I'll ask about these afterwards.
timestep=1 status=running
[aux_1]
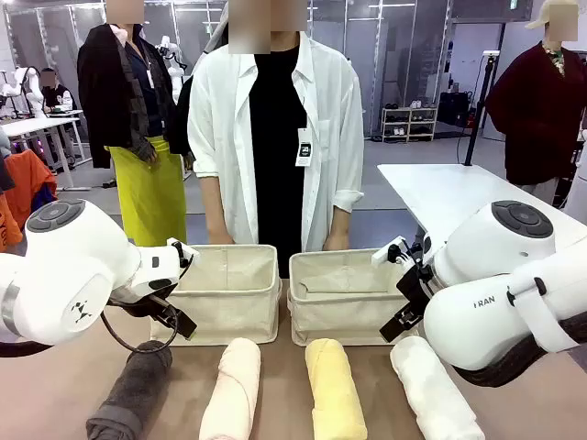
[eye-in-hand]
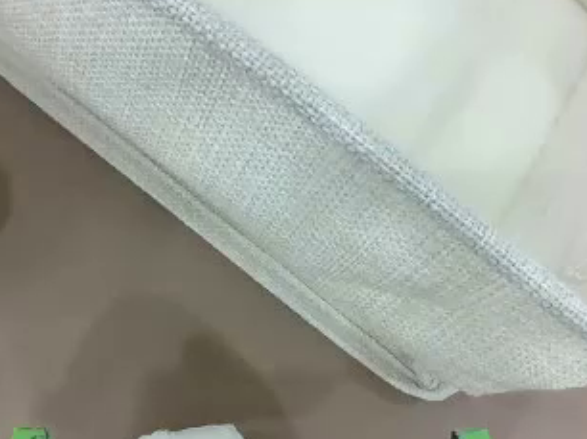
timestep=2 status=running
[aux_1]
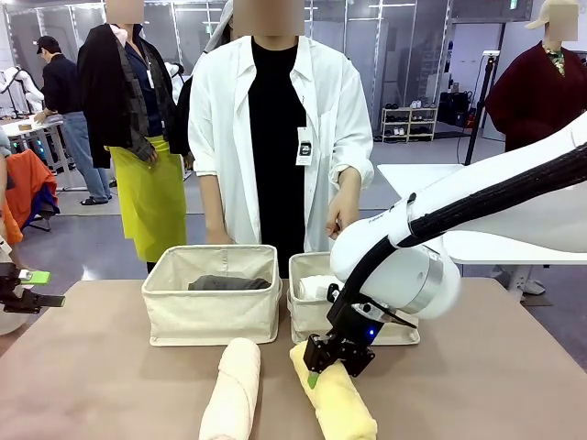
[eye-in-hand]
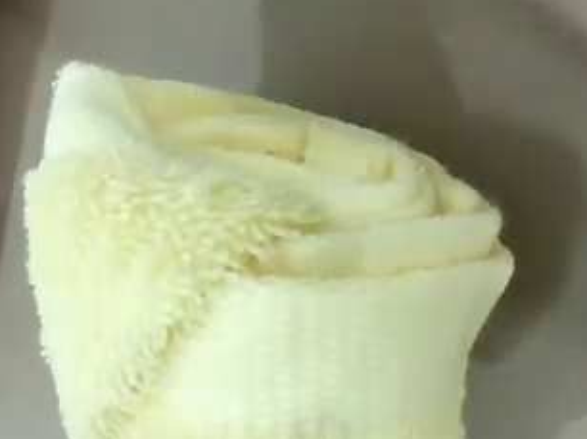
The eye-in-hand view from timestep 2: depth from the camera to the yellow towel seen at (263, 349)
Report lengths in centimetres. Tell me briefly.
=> Somewhere near 8.6 cm.
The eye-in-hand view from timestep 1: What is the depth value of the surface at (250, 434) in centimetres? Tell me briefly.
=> Estimated at 23.9 cm.
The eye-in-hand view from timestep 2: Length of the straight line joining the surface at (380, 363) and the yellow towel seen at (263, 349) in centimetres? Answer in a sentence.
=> It's about 1.6 cm.
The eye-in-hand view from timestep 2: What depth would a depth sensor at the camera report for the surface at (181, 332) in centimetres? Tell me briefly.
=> Approximately 8.7 cm.
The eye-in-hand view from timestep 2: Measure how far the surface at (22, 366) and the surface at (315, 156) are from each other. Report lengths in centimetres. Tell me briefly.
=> Close to 16.7 cm.
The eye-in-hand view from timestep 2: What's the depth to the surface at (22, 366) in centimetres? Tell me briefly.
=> 23.1 cm from the camera.
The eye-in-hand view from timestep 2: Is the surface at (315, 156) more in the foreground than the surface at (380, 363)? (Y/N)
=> N
